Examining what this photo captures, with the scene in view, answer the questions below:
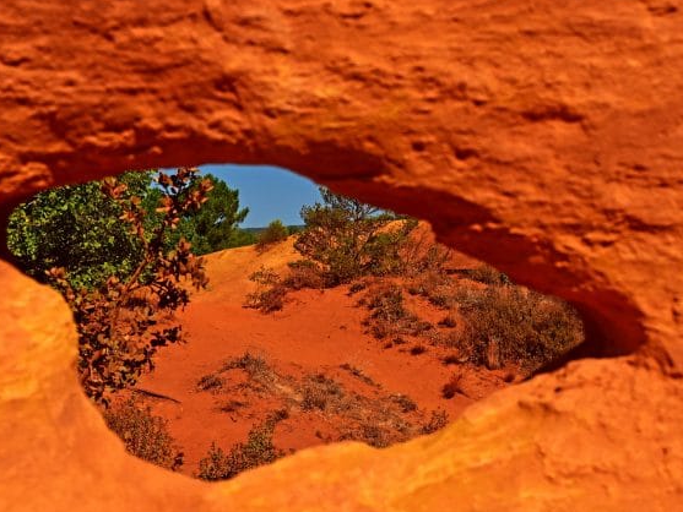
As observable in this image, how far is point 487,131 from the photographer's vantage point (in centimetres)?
264

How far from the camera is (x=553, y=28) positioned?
2.61 metres

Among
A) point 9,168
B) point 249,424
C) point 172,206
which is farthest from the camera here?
point 249,424

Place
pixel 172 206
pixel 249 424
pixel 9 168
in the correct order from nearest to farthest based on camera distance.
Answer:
pixel 9 168
pixel 172 206
pixel 249 424

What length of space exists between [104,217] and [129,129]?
177 inches

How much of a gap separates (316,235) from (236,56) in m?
13.8

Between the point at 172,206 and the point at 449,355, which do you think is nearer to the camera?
the point at 172,206

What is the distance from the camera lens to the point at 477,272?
14.1 metres

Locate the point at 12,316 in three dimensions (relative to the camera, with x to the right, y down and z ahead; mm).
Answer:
(-1434, 265, 2581)

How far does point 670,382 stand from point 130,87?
8.77ft

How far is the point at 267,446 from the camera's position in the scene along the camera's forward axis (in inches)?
253

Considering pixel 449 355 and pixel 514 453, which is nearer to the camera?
pixel 514 453

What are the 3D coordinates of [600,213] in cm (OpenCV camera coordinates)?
(113, -19, 268)

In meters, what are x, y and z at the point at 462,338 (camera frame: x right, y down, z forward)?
(2.17, 1.48, 10.97)

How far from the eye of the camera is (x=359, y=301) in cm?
1324

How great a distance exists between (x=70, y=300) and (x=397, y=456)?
4.09 metres

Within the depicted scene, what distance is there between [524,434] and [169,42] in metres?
2.29

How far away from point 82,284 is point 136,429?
5.58ft

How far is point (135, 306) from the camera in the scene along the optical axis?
614 centimetres

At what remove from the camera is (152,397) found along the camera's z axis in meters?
8.52

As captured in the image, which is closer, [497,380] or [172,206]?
[172,206]

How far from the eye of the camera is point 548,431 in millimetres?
2709

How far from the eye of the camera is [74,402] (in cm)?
279
